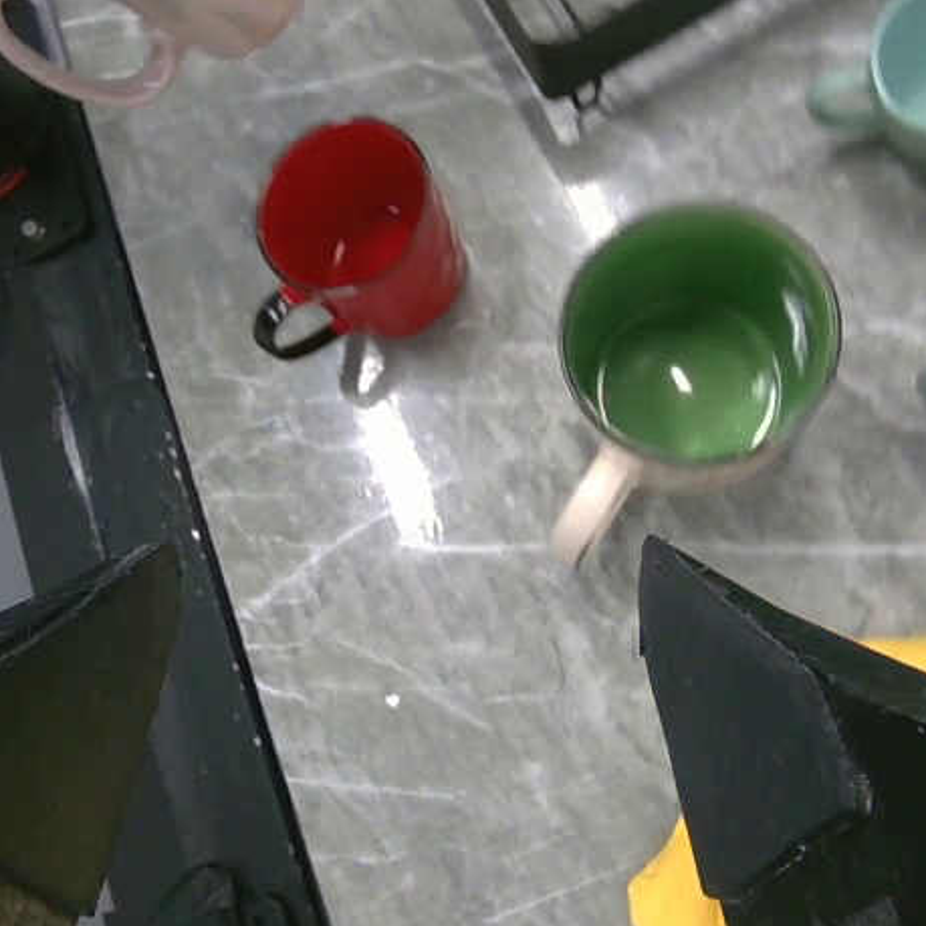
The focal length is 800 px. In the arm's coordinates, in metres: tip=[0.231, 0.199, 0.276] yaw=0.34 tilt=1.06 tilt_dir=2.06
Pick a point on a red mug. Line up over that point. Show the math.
Red mug: at (358, 233)
Spot straight below the gripper: (566, 579)
Error right in the image ≈ -0.108 m
Error up in the image ≈ 0.192 m
Image right, in the arm's axes = (cos(yaw), sin(yaw)) = (cos(0.34), sin(0.34)) = (0.943, 0.333)
Image up, in the arm's axes = (-sin(yaw), cos(yaw)) = (-0.333, 0.943)
Move = error right × image right + error up × image up = -0.108 × (0.943, 0.333) + 0.192 × (-0.333, 0.943) = (-0.166, 0.145) m
Target = tip + move = (0.231, 0.199) + (-0.166, 0.145) = (0.065, 0.344) m
Length of the move = √((-0.166)² + 0.145²) = 0.220 m
Lined up already (within 0.02 m)? 0.220 ≥ 0.02, so no
